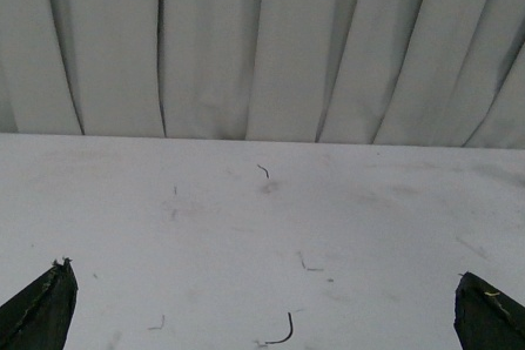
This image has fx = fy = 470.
how much the gripper must go left-right, up-down and front-back for touching the small curled dark scrap near column 291, row 329? Answer in a sentence. To land the fingertips on the small curled dark scrap near column 291, row 329, translate the gripper 5.8 centimeters to the right, 25.8 centimeters down and 20.9 centimeters forward.
